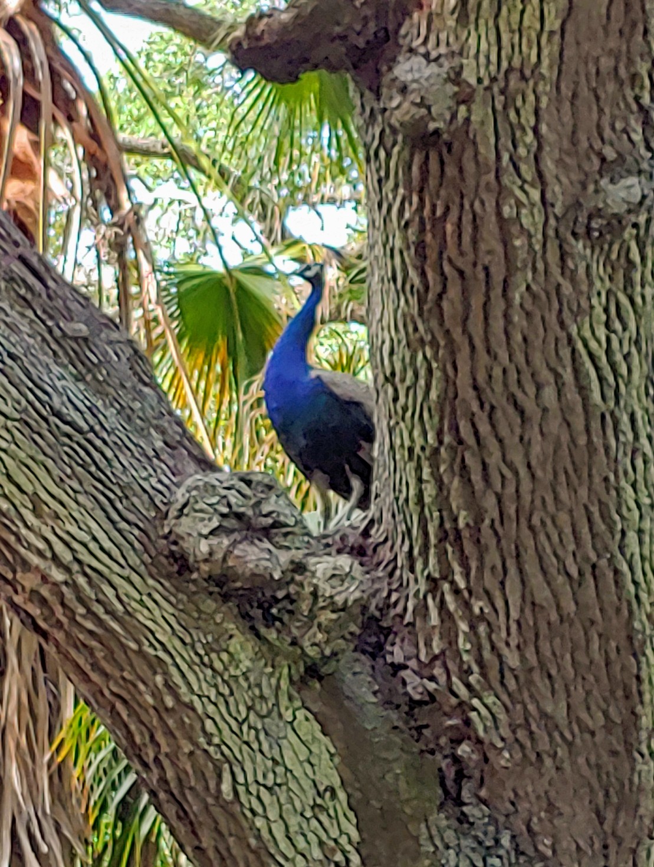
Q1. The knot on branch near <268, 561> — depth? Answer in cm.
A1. around 292.4 centimetres

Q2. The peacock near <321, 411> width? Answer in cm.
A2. around 29.4 centimetres

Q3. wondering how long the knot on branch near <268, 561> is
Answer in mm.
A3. around 460 millimetres

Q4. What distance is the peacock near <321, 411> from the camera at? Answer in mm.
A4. around 4154 millimetres

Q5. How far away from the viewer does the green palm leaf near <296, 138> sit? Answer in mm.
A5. around 4243 millimetres

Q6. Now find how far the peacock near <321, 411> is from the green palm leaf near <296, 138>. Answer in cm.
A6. around 79.9 centimetres

